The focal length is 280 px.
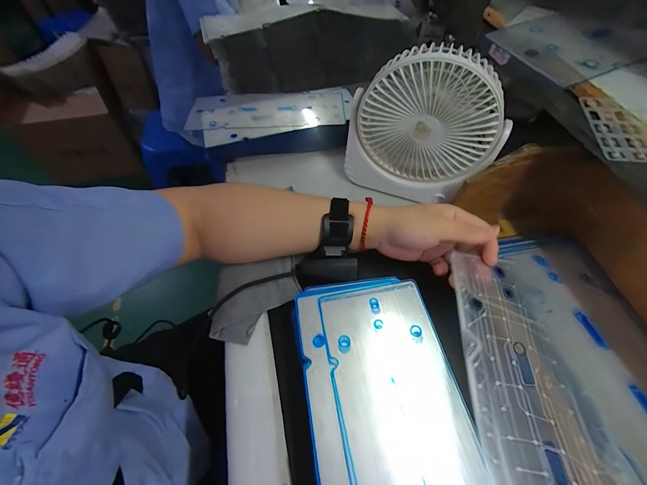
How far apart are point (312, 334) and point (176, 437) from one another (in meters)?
0.316

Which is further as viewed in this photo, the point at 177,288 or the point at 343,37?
the point at 177,288

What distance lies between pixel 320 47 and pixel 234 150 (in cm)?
32.2

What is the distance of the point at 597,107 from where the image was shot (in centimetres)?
23.9

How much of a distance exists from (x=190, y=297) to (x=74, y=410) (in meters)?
1.061

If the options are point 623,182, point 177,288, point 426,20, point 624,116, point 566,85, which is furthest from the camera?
point 177,288

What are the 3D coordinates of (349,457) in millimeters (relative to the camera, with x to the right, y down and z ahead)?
(21, 177, 234)

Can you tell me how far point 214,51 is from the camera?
1.809 ft

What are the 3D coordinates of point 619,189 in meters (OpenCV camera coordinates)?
(0.324, -0.058, 0.312)

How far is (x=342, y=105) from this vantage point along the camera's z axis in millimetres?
542

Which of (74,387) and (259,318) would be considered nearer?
(74,387)

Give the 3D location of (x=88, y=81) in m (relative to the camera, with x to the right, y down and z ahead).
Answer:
(-1.064, -0.728, 1.291)

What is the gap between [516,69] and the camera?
477mm

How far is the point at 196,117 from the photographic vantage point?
0.516 meters

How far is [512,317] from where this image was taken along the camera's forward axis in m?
0.266

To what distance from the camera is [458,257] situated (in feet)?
0.961

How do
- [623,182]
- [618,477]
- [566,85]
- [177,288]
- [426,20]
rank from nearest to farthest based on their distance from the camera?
[618,477] < [566,85] < [623,182] < [426,20] < [177,288]

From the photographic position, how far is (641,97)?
24.3 cm

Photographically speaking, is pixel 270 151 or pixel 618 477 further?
pixel 270 151

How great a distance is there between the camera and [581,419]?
0.231 m

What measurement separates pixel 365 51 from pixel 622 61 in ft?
1.599

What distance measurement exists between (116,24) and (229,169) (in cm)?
114.6

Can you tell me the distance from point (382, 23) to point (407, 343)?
64.7 centimetres
